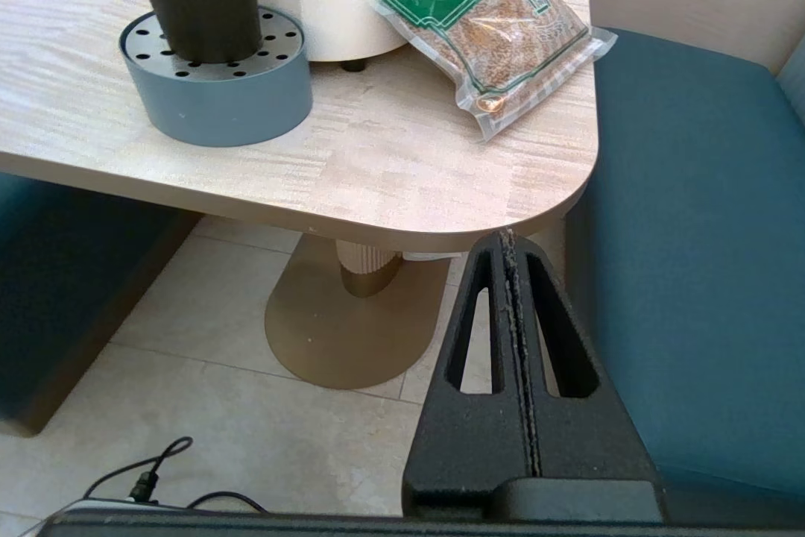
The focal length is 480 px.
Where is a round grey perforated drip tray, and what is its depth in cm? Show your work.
Pixel: (235, 103)
Opposite edges: (135, 82), (308, 73)
Span in pixels = sqrt((308 - 135)^2 + (82 - 73)^2) = 173 px
Actual span: about 11.2 cm
Distance = focal length * actual span / span in pixels = 480 * 11.2 / 173 = 31.1 cm
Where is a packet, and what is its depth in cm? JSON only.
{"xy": [509, 45], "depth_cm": 37.4}
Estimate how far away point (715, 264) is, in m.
0.743
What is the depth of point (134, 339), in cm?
95.9
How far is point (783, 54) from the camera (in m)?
1.172
